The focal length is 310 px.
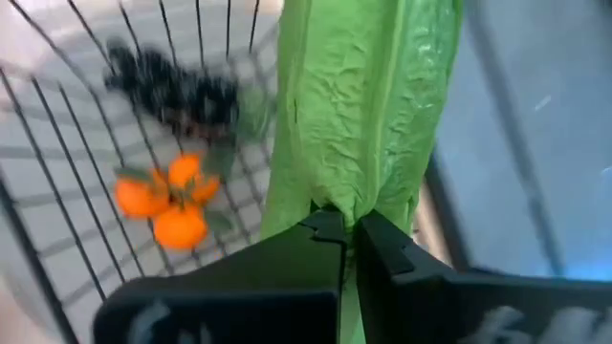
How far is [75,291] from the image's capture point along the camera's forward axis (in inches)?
10.15

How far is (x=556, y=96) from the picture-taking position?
711 mm

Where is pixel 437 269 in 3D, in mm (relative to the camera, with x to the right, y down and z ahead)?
(27, 20, 64)

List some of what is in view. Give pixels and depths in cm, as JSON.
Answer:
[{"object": "green pods", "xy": [359, 105], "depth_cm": 9.5}]

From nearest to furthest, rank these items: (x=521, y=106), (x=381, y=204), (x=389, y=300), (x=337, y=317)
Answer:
1. (x=337, y=317)
2. (x=389, y=300)
3. (x=381, y=204)
4. (x=521, y=106)

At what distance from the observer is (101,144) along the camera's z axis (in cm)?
26.9

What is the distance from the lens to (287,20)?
0.103 metres

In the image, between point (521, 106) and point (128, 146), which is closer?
point (128, 146)

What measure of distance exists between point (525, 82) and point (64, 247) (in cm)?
84.6

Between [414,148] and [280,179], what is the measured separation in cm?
4.8

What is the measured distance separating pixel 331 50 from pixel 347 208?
0.158 feet

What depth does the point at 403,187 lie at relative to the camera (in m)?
0.107

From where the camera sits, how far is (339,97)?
0.095m

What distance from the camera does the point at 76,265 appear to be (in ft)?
0.850

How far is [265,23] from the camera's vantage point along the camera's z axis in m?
0.319

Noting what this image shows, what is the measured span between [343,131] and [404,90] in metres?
0.023

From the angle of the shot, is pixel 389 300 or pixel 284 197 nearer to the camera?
pixel 389 300

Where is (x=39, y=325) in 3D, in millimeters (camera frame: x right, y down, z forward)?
(-218, 124, 251)
